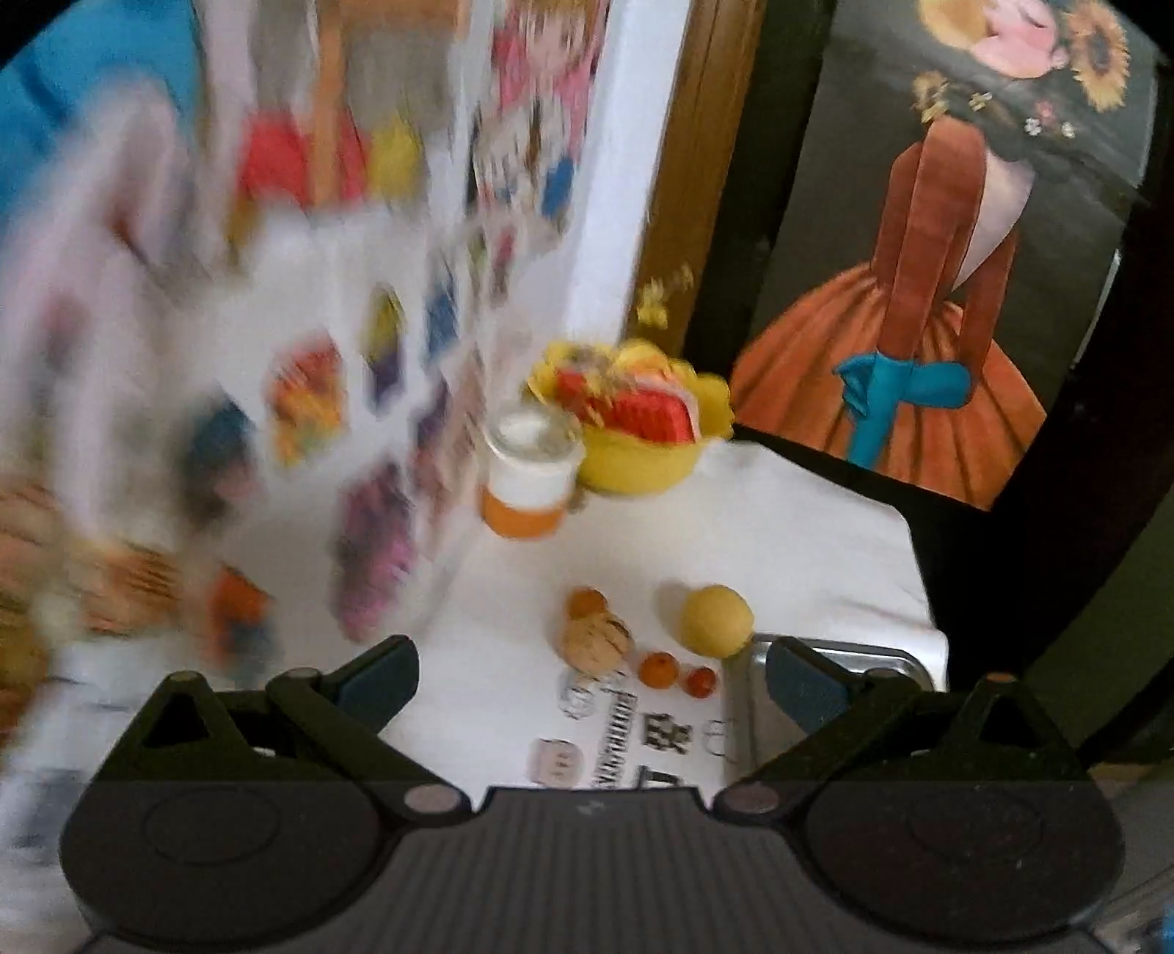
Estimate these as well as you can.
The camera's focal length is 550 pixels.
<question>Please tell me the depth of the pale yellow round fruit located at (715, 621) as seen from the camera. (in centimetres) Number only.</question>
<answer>40.2</answer>
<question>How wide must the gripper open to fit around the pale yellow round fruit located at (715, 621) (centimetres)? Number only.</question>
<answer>5.8</answer>
